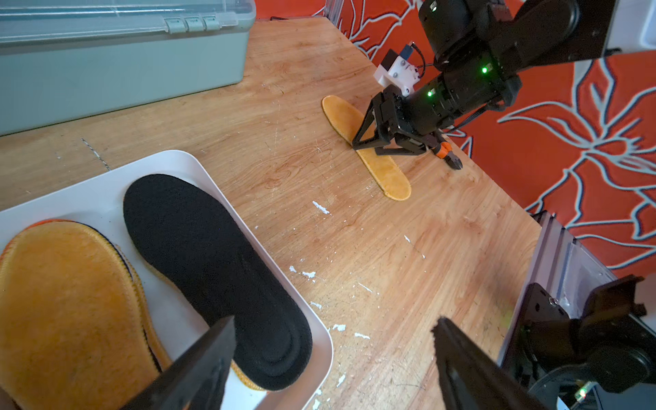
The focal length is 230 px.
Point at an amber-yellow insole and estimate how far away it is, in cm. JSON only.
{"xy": [344, 117], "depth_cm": 43.0}
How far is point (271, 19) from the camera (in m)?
0.521
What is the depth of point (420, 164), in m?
0.440
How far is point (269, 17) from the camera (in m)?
0.522
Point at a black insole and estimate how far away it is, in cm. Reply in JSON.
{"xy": [188, 236], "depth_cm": 22.3}
